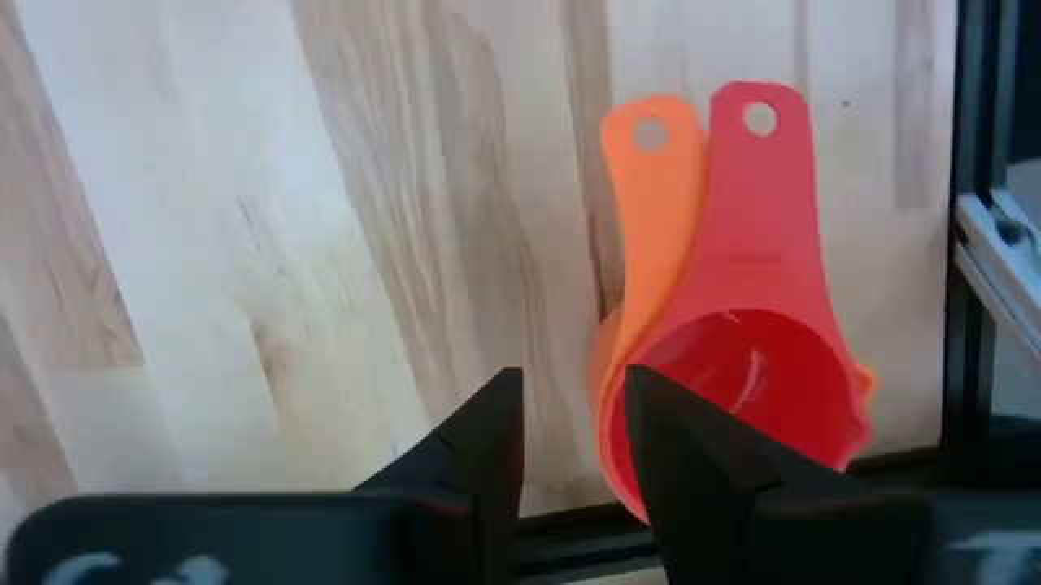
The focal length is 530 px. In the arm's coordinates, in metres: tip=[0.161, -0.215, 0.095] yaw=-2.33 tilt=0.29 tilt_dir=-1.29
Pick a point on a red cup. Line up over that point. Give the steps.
Red cup: at (740, 382)
Spot straight below the gripper: (512, 319)
Gap right in the picture ≈ 0.079 m
Gap up in the picture ≈ -0.020 m
Picture right, in the arm's axes = (cos(yaw), sin(yaw)) = (cos(-2.33), sin(-2.33)) = (-0.688, -0.725)
Picture up, in the arm's axes = (-sin(yaw), cos(yaw)) = (0.725, -0.688)
Move = gap right × picture right + gap up × picture up = 0.079 × (-0.688, -0.725) + (-0.020) × (0.725, -0.688) = (-0.069, -0.044) m
Target = tip + move = (0.161, -0.215) + (-0.069, -0.044) = (0.092, -0.259) m
Distance to move = √((-0.069)² + (-0.044)²) = 0.082 m
Lined up already (within 0.02 m)? 0.082 ≥ 0.02, so no
